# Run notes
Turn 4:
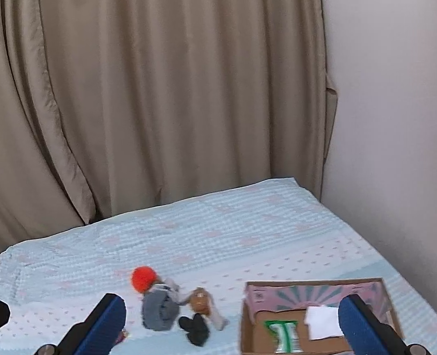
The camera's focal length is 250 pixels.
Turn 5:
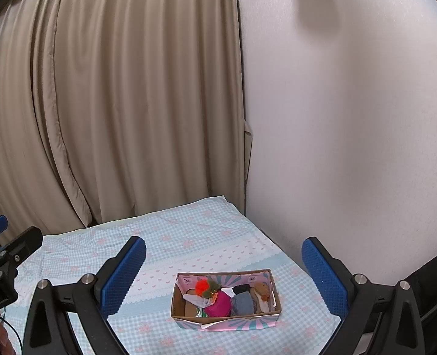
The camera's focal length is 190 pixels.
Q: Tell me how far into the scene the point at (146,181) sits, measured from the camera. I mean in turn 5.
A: about 102.5 cm
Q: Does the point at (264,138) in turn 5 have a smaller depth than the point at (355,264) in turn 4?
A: no
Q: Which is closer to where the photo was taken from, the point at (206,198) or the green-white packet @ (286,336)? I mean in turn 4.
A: the green-white packet @ (286,336)
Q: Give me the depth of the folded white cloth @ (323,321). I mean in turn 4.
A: about 44.4 cm
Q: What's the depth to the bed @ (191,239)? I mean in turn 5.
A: about 81.3 cm
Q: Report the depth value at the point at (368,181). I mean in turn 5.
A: about 42.9 cm
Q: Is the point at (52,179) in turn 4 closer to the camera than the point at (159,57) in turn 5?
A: no
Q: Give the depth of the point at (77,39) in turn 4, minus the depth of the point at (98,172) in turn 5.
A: -13.2 cm
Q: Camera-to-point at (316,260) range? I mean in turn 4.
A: about 62.8 cm
